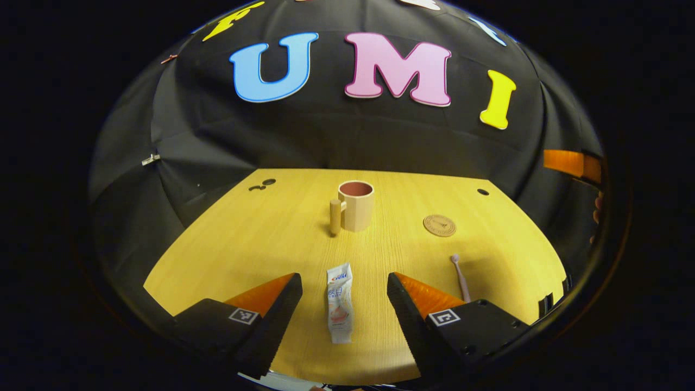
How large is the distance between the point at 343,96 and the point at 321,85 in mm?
86

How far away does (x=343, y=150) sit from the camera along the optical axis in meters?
0.61

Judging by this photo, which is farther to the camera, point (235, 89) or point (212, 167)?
point (212, 167)

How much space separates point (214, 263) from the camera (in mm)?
271

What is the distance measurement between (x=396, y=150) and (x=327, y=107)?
11.54 inches

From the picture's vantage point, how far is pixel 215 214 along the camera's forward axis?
0.42 metres

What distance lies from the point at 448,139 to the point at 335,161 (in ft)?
1.44

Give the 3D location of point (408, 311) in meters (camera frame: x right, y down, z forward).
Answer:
(0.039, 0.080, 0.082)

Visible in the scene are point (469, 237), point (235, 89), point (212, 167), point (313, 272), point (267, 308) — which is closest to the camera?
point (267, 308)

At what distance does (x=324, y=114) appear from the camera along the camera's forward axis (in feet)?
1.68

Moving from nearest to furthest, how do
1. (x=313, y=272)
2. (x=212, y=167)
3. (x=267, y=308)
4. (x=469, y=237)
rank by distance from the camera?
(x=267, y=308), (x=313, y=272), (x=469, y=237), (x=212, y=167)

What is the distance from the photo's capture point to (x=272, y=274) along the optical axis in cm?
27.5

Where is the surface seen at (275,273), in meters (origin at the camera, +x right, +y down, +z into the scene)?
(-0.131, 0.157, 0.277)

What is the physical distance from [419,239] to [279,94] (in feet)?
2.07

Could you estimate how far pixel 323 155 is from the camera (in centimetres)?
63.4

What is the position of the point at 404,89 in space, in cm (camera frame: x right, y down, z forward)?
(18.0, -38.7, 41.8)

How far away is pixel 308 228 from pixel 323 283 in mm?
159

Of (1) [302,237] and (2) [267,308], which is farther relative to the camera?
(1) [302,237]

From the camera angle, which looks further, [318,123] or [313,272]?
[318,123]

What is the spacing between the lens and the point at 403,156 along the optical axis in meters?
0.59

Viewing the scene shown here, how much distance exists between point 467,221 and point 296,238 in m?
0.45

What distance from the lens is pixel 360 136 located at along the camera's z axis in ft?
1.85

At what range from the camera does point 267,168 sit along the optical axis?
27.53 inches
